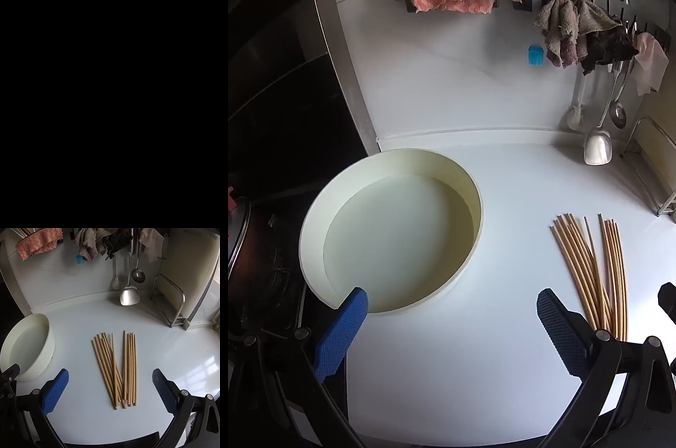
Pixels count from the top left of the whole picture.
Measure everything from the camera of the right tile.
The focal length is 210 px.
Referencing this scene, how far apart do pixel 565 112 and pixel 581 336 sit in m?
0.51

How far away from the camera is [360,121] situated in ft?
1.19

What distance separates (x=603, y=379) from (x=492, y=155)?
1.495 feet

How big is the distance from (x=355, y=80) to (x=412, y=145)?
0.691 feet

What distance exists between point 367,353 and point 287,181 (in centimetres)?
46.7

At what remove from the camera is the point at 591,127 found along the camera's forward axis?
0.41 metres

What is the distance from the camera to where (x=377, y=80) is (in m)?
0.34

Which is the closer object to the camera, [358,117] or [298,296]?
[298,296]

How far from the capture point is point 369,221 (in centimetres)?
34.1

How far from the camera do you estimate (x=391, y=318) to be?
27.2 centimetres

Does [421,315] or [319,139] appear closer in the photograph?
[421,315]

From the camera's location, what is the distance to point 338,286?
0.28 m

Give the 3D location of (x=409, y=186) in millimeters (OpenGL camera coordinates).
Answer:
(-77, 68, -376)

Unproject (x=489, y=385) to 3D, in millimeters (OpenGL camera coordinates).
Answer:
(49, -207, -211)

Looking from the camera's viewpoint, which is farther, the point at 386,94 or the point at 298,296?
the point at 386,94

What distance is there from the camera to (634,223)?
0.32 m

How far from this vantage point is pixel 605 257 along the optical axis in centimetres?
29.5
